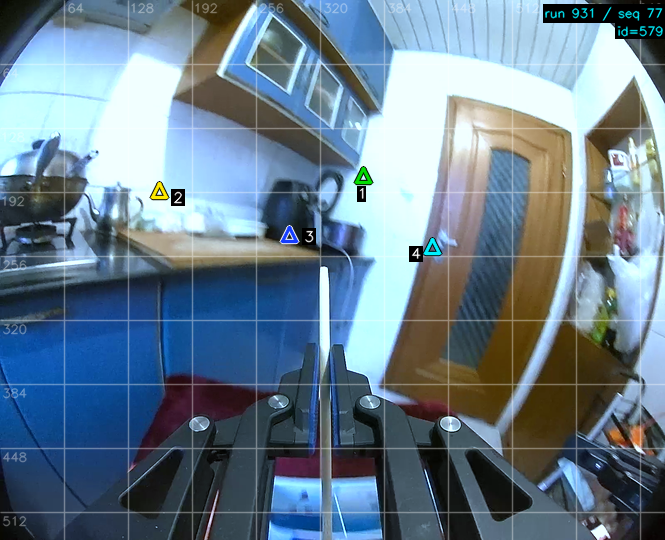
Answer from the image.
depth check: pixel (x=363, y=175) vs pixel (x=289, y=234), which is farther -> Farther: pixel (x=363, y=175)
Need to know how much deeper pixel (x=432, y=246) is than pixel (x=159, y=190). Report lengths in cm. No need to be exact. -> 56 cm.
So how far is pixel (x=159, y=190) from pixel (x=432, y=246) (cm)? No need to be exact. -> My estimate is 134 cm.
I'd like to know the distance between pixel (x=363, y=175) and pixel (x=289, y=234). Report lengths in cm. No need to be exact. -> Roughly 73 cm.
